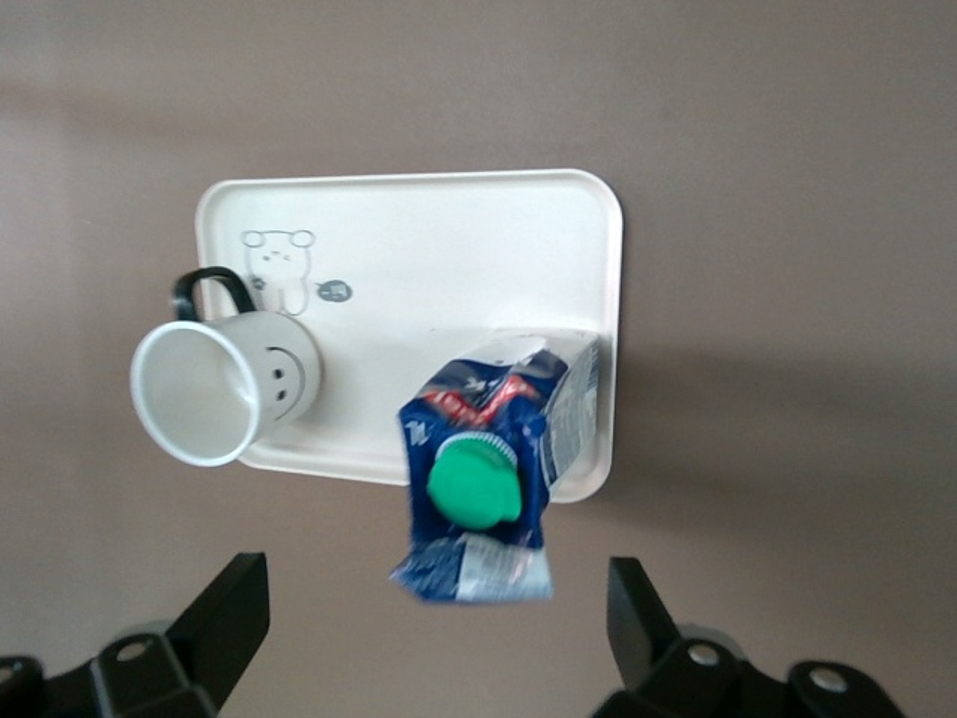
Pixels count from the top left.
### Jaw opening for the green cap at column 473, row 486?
Approximately 0.034 metres.

